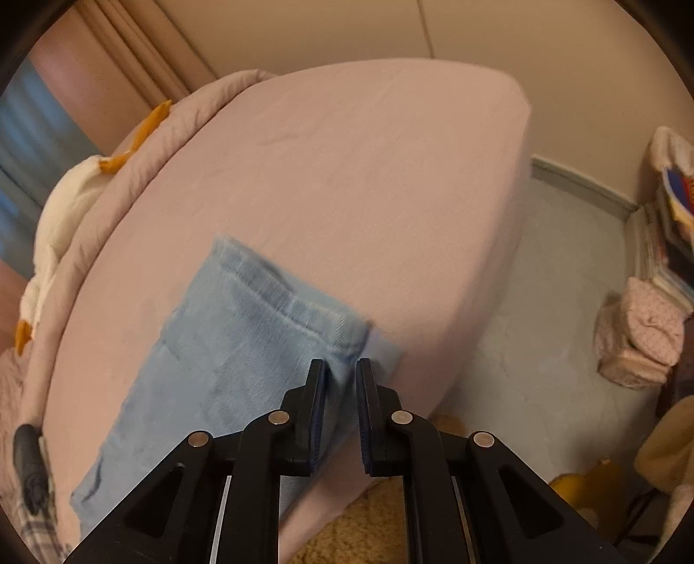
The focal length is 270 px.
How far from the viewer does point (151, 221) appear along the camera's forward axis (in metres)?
0.30

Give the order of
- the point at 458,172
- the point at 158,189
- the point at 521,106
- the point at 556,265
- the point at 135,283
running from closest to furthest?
1. the point at 458,172
2. the point at 521,106
3. the point at 135,283
4. the point at 158,189
5. the point at 556,265

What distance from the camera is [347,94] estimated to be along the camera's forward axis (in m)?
0.25

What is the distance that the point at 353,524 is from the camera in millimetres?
115

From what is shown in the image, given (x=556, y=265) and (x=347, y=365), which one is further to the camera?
(x=556, y=265)

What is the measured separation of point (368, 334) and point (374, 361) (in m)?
0.01

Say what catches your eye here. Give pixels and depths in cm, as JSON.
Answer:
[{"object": "leg hems", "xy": [278, 294], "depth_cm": 14.9}, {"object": "bed", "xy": [368, 173], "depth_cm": 17.5}]

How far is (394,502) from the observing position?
0.13 m

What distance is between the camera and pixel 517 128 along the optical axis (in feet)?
0.55

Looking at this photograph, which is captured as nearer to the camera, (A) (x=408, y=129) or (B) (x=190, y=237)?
(A) (x=408, y=129)

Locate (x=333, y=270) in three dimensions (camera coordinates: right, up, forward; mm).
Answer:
(-7, 15, 151)

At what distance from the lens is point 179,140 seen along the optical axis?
43.7 cm

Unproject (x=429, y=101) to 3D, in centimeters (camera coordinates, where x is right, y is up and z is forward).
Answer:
(8.2, 19.0, 19.9)

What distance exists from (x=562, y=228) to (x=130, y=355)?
945mm

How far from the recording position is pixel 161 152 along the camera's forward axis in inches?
16.58

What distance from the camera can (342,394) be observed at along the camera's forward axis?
11.8cm

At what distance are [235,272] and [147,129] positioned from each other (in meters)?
0.71

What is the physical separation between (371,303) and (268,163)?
18.4 centimetres
